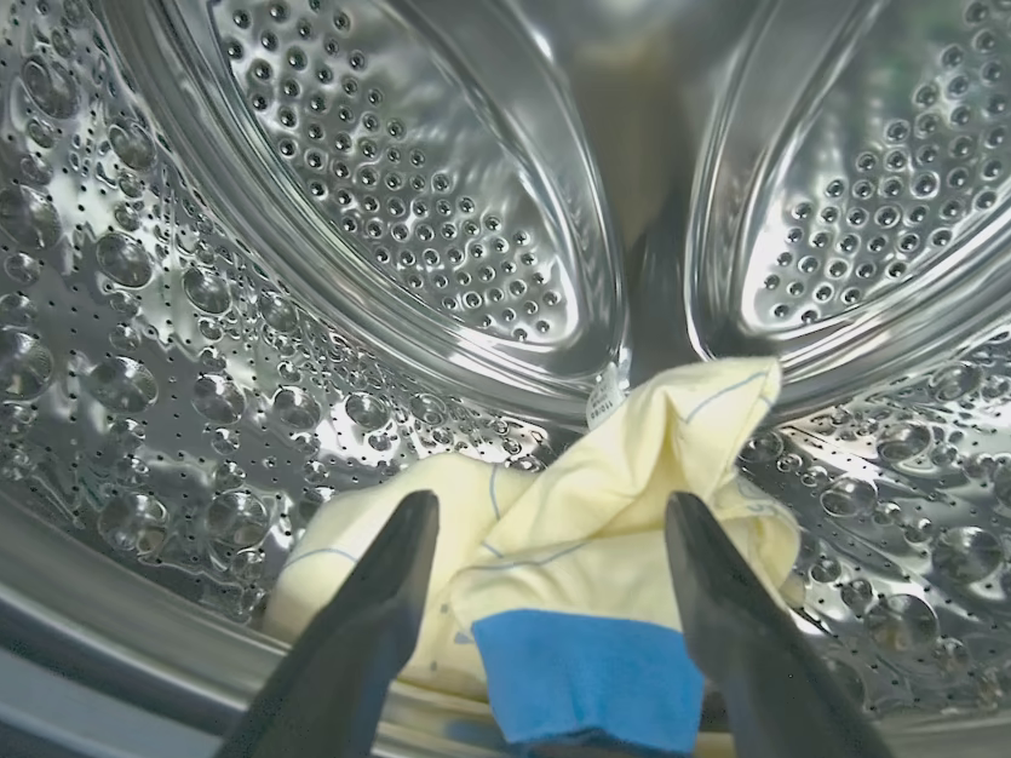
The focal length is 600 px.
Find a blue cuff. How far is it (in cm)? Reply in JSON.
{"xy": [597, 676], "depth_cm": 15.1}
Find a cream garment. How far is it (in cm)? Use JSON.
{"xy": [555, 534], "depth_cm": 16.8}
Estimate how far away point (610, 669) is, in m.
0.151
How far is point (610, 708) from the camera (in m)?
0.148
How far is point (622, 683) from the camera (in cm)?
15.0
